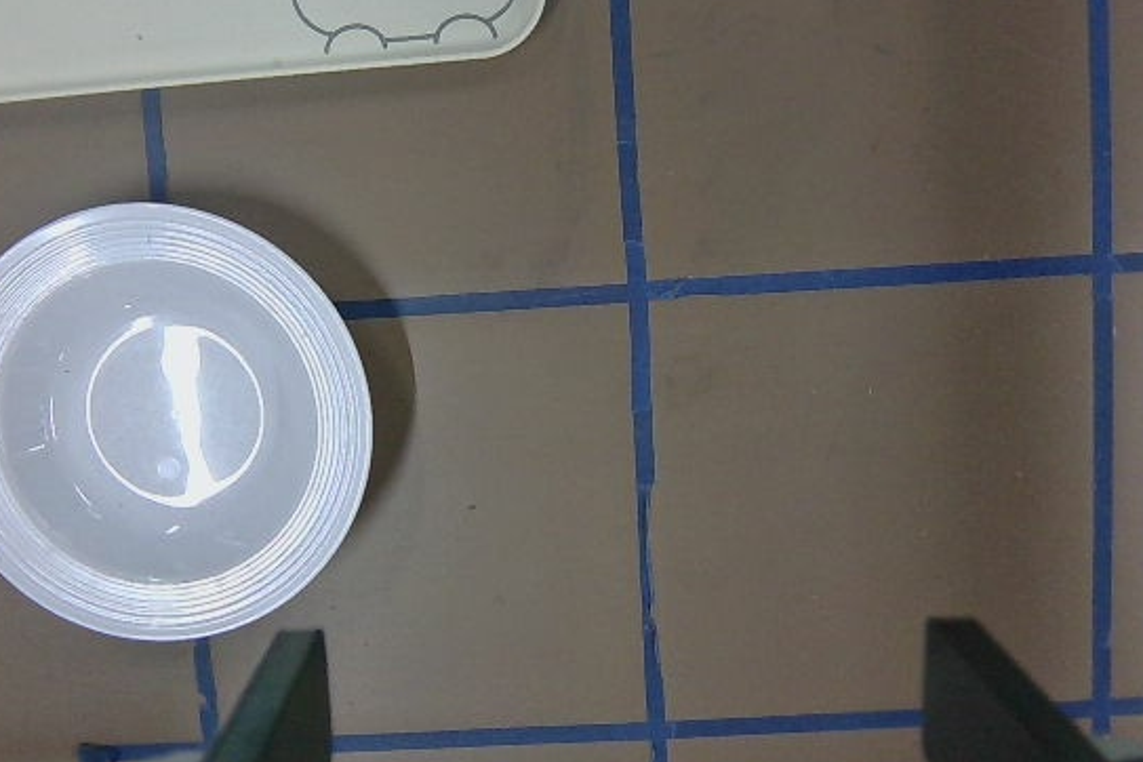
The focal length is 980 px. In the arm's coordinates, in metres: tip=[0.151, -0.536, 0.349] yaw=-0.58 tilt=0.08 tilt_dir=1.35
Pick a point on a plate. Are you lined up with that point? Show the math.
Plate: pixel (152, 396)
Where the gripper would land: (593, 380)
Gap right in the image ≈ -0.231 m
Gap up in the image ≈ -0.005 m
Image right, in the arm's axes = (cos(yaw), sin(yaw)) = (cos(-0.58), sin(-0.58)) = (0.836, -0.548)
Image up, in the arm's axes = (-sin(yaw), cos(yaw)) = (0.548, 0.836)
Move = gap right × image right + gap up × image up = -0.231 × (0.836, -0.548) + (-0.005) × (0.548, 0.836) = (-0.196, 0.122) m
Target = tip + move = (0.151, -0.536) + (-0.196, 0.122) = (-0.045, -0.414) m
Length of the move = √((-0.196)² + 0.122²) = 0.231 m
Lined up (within 0.02 m)? 0.231 ≥ 0.02, so no
